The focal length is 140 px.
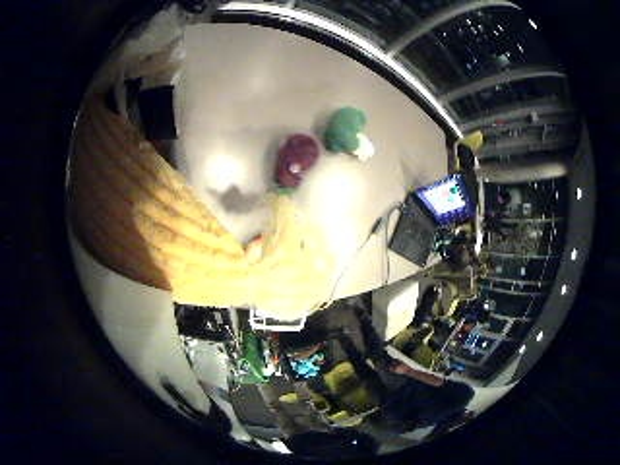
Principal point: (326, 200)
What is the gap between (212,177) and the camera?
27.9 cm

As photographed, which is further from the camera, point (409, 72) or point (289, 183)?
point (409, 72)

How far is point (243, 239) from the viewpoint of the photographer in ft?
1.005

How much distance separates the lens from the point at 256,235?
0.321m

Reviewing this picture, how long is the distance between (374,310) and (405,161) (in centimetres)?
145.0

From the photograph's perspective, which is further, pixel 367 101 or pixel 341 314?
pixel 341 314

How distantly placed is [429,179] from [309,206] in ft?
2.228

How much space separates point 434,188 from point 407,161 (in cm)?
17.3

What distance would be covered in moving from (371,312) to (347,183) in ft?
5.147

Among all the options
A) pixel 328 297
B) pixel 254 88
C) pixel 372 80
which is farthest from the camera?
pixel 372 80

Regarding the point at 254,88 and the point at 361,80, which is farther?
the point at 361,80

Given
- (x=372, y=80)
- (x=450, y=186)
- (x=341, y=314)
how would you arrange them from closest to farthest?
(x=450, y=186)
(x=372, y=80)
(x=341, y=314)

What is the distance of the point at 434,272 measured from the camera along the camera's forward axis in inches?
45.87

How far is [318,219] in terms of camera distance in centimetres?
39.8

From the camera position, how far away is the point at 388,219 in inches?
20.20

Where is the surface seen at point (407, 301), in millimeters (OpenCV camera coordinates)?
(774, 1057, 1105)

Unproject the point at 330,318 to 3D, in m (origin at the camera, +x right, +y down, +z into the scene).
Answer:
(0.008, 1.141, 1.065)

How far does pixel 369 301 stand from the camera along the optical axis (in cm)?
126.2

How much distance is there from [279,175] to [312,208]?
136mm

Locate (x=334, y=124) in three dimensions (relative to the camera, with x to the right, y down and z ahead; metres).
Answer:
(0.012, -0.179, 0.352)

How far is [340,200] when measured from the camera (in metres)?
0.431

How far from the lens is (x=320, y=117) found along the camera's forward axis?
16.26 inches

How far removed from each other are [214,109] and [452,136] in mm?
3704
